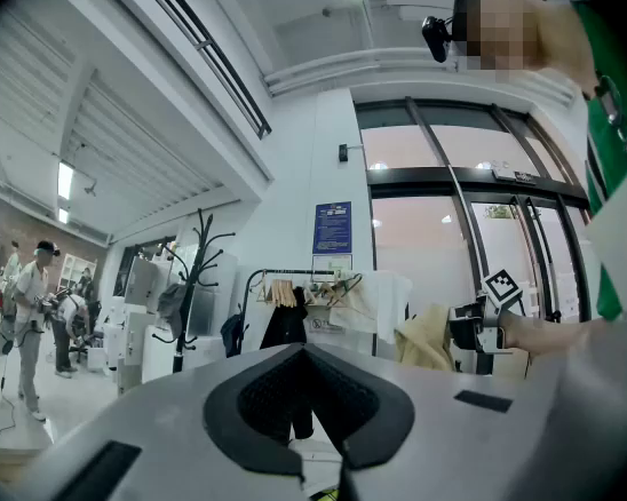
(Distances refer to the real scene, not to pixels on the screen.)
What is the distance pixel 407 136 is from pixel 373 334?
2.473 m

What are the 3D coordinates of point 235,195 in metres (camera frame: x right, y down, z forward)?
(-0.871, -0.637, 1.791)

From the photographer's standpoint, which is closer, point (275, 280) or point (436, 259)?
point (275, 280)

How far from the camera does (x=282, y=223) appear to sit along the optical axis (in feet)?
5.032

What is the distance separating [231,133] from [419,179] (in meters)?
1.840

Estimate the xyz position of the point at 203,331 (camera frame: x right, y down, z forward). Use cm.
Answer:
(-78.1, 57.4, 101.3)

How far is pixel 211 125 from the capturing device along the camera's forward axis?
1035 millimetres

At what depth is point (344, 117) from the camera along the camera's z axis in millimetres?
1880

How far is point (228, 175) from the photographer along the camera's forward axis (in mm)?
1381

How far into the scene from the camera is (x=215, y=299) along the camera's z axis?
3.767 feet

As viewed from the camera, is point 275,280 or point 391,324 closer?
point 391,324

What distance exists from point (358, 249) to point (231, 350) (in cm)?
106.9

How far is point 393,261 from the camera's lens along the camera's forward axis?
4.902 ft

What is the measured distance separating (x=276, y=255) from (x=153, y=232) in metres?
2.839

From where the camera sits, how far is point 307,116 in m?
2.128

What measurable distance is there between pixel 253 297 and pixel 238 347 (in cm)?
45.7

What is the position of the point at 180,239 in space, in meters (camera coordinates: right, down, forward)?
(-1.814, -0.171, 1.979)

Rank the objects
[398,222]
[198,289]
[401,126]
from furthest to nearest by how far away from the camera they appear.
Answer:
[401,126]
[398,222]
[198,289]

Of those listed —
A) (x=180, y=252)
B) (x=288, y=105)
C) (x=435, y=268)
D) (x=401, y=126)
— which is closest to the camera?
(x=180, y=252)

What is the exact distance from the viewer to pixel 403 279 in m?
0.955

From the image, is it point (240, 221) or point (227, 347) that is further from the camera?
point (240, 221)

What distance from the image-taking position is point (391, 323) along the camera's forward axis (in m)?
0.836

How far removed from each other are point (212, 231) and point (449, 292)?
2433 millimetres
